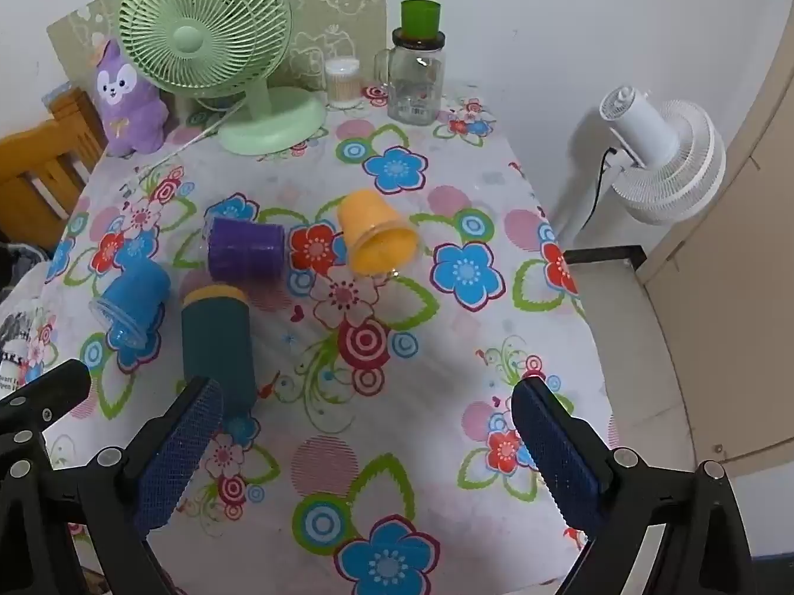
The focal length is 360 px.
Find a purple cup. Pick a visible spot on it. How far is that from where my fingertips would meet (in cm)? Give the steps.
Where the fingertips would meet: pixel (369, 377), depth ≈ 12.9 cm
Purple cup: pixel (246, 251), depth ≈ 33.6 cm
Forward = object depth − fingertip depth = 33.6 − 12.9 = 20.7 cm
Right of the fingertips ≈ -11.7 cm
Down from the fingertips ≈ -6.2 cm
Distance = √(forward² + right² + down²) = √(20.7² + (-11.7)² + (-6.2)²) = 24.6 cm
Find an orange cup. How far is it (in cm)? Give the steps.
Pixel: (380, 238)
Edge pixels: (369, 189), (388, 272)
Span in the image = √((388 − 369)² + (272 − 189)²) = 85 px
True span ≈ 8.8 cm
Distance = focal length × true span ÷ span in the image = 360 × 8.8 ÷ 85 = 37.3 cm
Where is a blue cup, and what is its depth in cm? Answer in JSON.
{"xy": [128, 307], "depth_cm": 30.2}
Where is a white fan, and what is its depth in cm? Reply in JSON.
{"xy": [665, 171], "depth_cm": 49.0}
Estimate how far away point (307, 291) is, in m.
0.372
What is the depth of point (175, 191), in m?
0.465
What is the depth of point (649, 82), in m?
0.548
